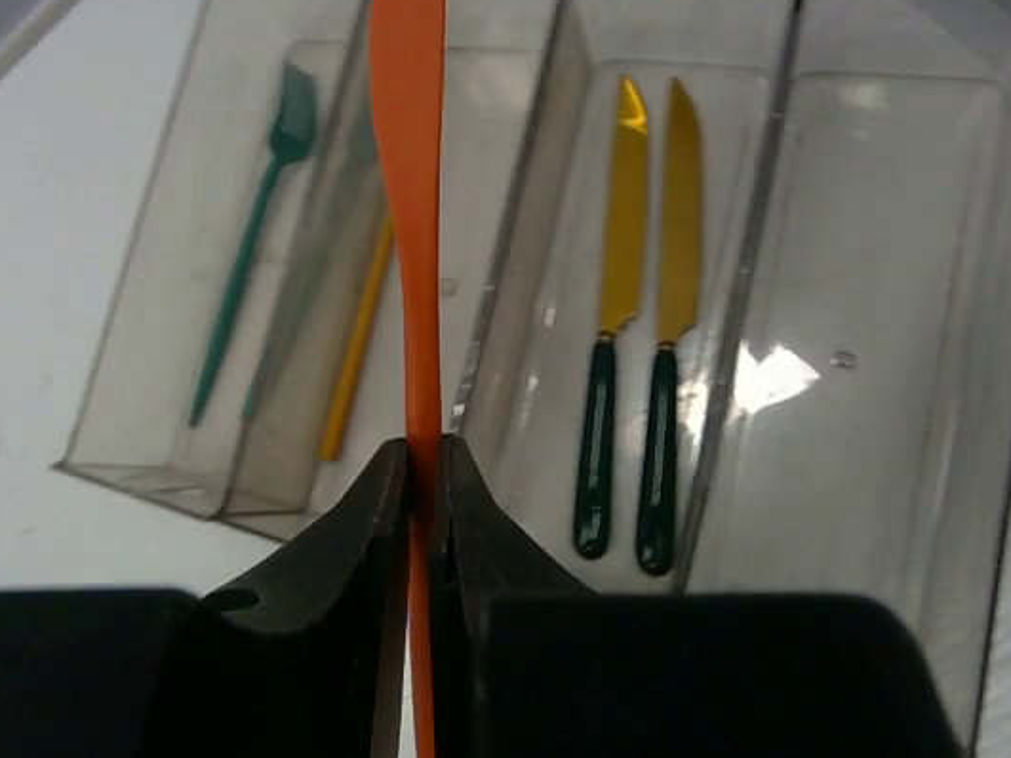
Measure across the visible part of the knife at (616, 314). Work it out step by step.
Physical span ≈ 18.8 cm
Endpoints: (590, 559), (640, 95)
Span in the image = √((640 − 590)² + (559 − 95)²) = 467 px
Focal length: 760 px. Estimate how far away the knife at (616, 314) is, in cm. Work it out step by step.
Depth = focal length × physical span / span in the image = 760 × 18.8 / 467 = 30.6 cm
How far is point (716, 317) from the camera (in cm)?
28.6
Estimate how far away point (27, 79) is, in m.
0.436
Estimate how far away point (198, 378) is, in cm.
35.4
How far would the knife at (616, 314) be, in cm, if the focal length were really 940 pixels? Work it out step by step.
Depth = focal length × physical span / span in the image = 940 × 18.8 / 467 = 37.8 cm
